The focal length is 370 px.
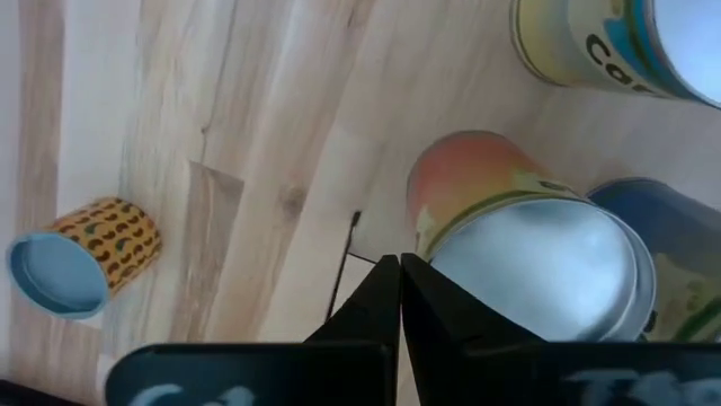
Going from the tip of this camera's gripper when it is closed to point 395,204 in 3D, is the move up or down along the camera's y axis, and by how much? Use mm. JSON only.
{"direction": "up", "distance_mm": 20}

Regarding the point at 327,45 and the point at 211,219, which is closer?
the point at 327,45

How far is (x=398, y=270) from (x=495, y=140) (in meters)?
0.11

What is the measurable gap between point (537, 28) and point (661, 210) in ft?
0.34

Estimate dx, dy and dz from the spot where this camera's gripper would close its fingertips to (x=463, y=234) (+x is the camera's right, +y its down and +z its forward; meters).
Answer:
(0.021, -0.011, 0.005)

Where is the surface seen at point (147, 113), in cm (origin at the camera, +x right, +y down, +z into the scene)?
(-14.6, -6.3, 24.3)

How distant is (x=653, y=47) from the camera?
86 mm

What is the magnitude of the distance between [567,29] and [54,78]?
298 millimetres

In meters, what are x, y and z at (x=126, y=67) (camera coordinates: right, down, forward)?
(-0.153, -0.090, 0.233)

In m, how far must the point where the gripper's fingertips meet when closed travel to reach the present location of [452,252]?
0.02

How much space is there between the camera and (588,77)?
130 mm

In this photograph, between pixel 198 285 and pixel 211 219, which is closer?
pixel 211 219

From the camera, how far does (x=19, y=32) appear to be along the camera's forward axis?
0.23m

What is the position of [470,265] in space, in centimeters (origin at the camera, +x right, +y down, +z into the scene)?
(3.3, 1.8, 11.4)

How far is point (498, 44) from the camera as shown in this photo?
0.17 meters

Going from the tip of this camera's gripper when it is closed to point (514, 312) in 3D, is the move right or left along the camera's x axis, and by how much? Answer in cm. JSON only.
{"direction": "right", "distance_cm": 3.8}

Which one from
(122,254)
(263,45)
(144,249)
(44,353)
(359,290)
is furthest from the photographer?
(44,353)

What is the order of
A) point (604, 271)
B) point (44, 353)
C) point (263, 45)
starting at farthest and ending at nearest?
point (44, 353), point (263, 45), point (604, 271)

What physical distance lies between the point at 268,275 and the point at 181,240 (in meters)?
0.07

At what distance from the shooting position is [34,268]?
0.23 meters

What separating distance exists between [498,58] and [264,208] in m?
0.18

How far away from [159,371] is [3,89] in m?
0.32

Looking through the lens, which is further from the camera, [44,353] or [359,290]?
[44,353]

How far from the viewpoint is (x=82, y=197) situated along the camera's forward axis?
27.1 centimetres

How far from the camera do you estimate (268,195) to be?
259 millimetres

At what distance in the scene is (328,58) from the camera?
221mm

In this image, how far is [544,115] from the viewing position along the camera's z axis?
0.18m
